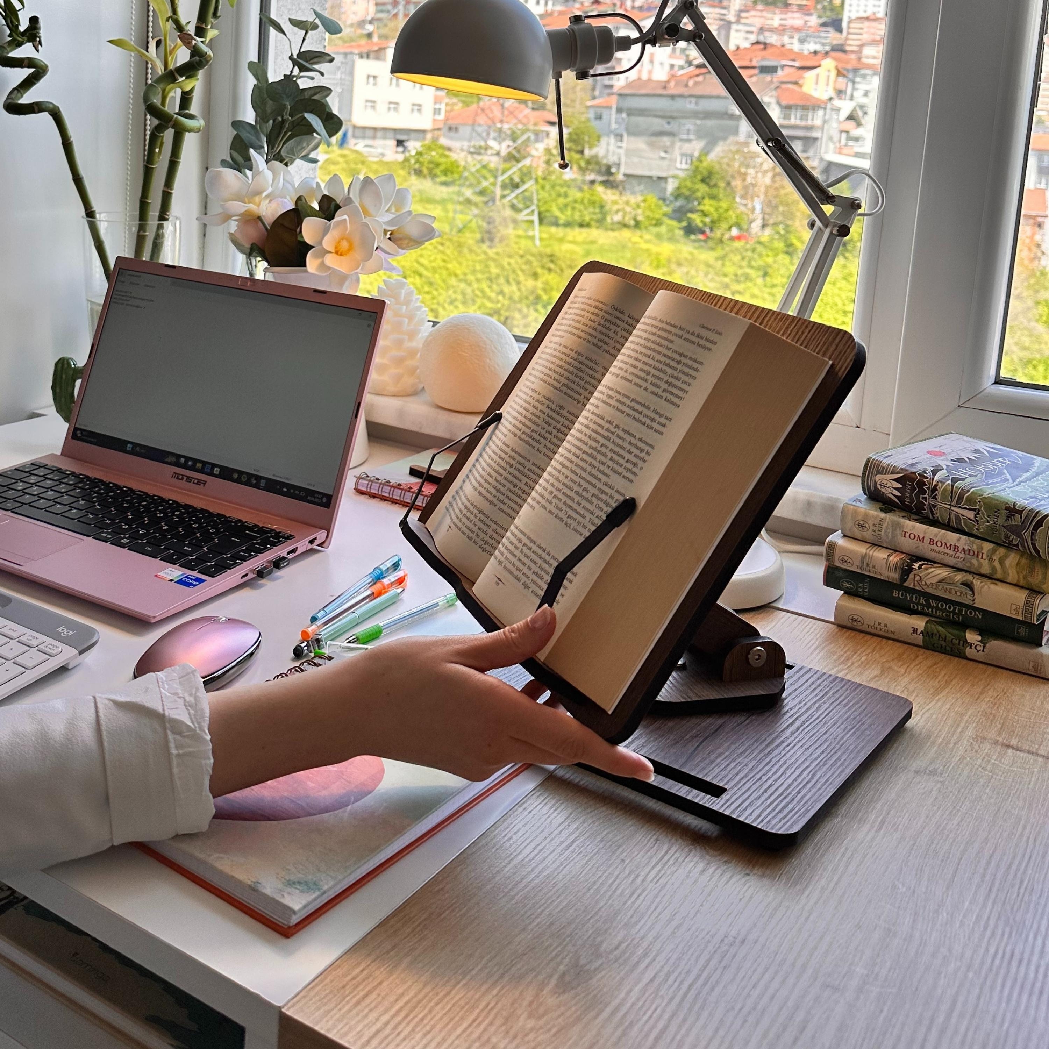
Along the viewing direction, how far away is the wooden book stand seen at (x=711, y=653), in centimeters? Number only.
108.9
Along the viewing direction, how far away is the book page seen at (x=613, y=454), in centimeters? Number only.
94.8
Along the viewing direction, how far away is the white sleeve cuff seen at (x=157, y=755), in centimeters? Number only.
90.6
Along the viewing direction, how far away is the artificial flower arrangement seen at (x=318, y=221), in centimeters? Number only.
146.1
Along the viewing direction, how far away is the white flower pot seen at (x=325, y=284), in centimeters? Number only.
151.2
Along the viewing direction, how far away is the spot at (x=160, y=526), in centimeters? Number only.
129.7
